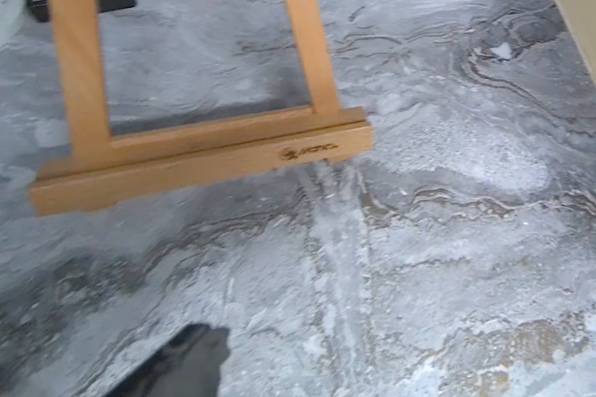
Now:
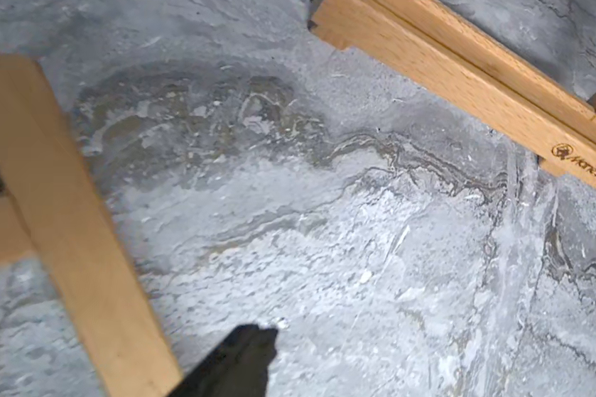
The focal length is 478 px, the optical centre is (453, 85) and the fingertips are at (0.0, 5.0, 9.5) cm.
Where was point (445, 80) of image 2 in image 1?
[190, 173]
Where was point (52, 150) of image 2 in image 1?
out of view
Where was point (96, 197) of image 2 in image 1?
out of view
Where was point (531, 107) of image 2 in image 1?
[241, 147]
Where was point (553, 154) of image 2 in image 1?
[286, 160]
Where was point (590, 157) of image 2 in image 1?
[316, 141]
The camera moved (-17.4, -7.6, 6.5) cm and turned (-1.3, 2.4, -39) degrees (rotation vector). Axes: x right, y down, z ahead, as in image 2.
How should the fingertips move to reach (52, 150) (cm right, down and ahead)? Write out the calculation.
Match in image 1: out of view, so can't triangulate
Depth ≈ 14.5 cm
Right of the camera = (x - centre x) · depth / focal length = (52 - 453) · 14.5 / 478 = -12.2 cm
Down from the camera = (y - centre y) · depth / focal length = (150 - 85) · 14.5 / 478 = 2.0 cm
Offset = (right, down, depth) - fingertips = (-12.2, 2.0, 14.5) - (0.0, 5.0, 9.5) = (-12.2, -3.0, 5.0) cm
Between the fingers? no
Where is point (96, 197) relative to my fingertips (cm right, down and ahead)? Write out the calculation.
Match in image 1: out of view, so can't triangulate
Depth ≈ 14.9 cm
Right of the camera ≈ -11.1 cm
Down from the camera ≈ 3.3 cm
Offset = (right, down, depth) - fingertips = (-11.1, 3.3, 14.9) - (0.0, 5.0, 9.5) = (-11.1, -1.7, 5.4) cm
Between the fingers? no
